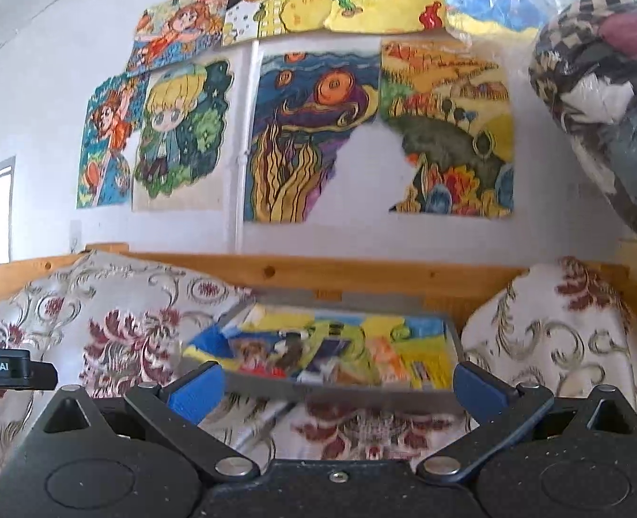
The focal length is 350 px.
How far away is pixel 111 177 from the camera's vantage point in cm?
78.9

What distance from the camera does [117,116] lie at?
78.1 centimetres

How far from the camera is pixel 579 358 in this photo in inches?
10.88

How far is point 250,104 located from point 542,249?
0.656 m

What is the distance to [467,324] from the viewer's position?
1.571 ft

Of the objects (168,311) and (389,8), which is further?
(389,8)

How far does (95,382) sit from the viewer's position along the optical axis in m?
0.370

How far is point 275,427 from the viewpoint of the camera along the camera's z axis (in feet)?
1.138

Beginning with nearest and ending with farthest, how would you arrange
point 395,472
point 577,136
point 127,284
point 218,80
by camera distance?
point 395,472 → point 577,136 → point 127,284 → point 218,80

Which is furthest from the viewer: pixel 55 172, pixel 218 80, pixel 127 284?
pixel 55 172

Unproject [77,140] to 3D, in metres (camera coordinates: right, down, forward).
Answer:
(-0.710, -0.354, 0.823)

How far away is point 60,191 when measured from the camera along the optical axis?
0.848 meters

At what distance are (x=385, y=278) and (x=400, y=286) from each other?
0.095 ft

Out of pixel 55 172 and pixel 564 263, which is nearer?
pixel 564 263

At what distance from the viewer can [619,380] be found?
0.214 metres

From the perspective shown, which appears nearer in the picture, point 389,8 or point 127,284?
point 127,284

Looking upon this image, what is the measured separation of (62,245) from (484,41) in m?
1.201

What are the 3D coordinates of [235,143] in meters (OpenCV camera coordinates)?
(-0.176, -0.243, 0.703)

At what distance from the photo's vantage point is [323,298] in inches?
24.23

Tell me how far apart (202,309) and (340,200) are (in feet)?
1.052

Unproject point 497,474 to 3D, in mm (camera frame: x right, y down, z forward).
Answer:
(31, 37, 47)

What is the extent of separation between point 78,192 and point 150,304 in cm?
59.5

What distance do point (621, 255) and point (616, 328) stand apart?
0.353 m
